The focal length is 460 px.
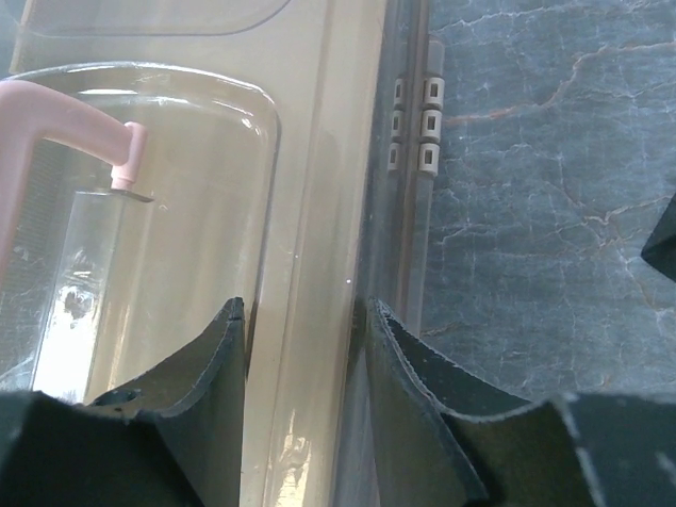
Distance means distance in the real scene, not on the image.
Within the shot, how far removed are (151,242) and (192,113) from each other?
58mm

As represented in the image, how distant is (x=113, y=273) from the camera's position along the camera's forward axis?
0.186 m

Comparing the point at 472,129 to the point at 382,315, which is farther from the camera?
the point at 472,129

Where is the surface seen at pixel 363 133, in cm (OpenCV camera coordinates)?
(0.9, -4.4, 16.8)

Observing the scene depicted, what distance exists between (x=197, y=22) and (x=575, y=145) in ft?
0.837

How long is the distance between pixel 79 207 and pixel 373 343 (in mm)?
155

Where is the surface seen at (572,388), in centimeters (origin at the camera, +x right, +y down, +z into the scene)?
(14.6, 8.4, 29.4)

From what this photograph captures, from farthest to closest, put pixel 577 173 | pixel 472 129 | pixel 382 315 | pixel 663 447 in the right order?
pixel 472 129 > pixel 577 173 > pixel 382 315 > pixel 663 447

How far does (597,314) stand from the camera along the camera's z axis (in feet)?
0.975

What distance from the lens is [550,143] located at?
325 mm

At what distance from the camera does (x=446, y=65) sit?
36.0 cm

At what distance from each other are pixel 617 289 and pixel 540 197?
0.248 feet

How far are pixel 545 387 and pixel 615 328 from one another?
5.6cm

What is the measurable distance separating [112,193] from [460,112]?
25.9cm

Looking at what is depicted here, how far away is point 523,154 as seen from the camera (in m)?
0.330

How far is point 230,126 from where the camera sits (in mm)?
190

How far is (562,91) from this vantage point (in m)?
0.329

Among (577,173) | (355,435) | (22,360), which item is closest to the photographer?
(355,435)

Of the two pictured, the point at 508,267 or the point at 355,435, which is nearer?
the point at 355,435

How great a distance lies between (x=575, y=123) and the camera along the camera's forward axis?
0.322 metres

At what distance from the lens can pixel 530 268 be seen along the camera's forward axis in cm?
31.4

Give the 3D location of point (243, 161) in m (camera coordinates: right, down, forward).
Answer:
(-0.039, -0.038, 0.186)

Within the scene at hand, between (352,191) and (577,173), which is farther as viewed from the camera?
(577,173)
